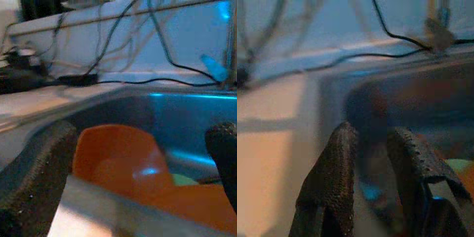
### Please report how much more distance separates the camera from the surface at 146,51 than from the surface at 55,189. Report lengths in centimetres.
47.7

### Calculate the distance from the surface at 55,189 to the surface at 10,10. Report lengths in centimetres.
99.5

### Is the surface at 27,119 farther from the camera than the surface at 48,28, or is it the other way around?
surface at 48,28

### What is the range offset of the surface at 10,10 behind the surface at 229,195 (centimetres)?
76.3

